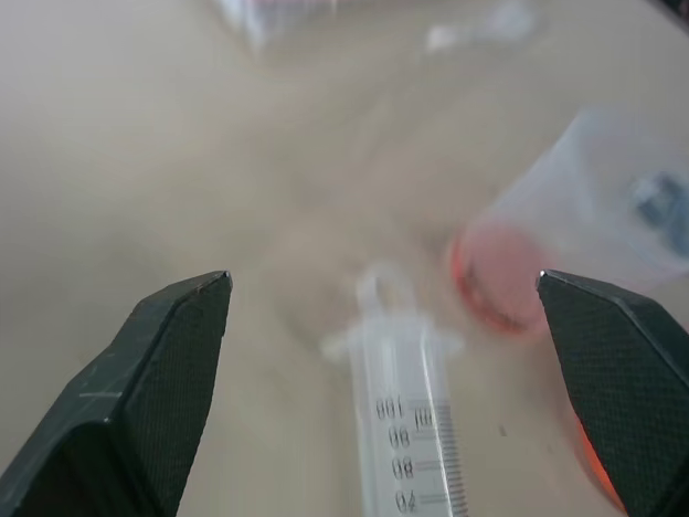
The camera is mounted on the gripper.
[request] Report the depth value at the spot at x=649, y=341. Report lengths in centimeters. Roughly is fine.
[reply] 7
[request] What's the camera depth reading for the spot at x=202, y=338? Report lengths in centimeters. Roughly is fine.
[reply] 8
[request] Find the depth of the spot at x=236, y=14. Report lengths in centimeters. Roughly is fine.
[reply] 24
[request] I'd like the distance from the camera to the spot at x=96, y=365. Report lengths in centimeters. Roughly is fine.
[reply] 6
